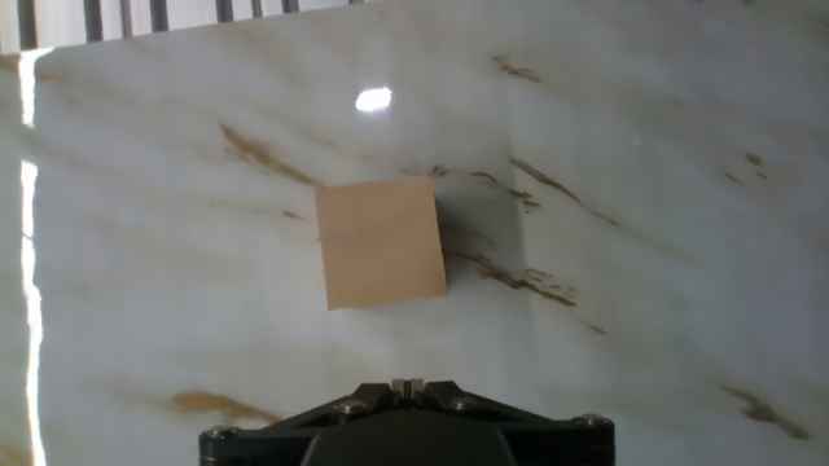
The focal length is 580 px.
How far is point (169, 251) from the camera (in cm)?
33.2
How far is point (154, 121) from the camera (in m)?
0.340
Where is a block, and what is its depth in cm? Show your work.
Pixel: (376, 215)
Edge pixels: (374, 183), (388, 302)
Size in the image = sqrt((388 - 374)^2 + (302 - 183)^2) = 120 px
Actual size ≈ 5.7 cm
Depth = focal length * actual size / size in the image = 580 * 5.7 / 120 = 27.6 cm
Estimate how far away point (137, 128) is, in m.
0.339
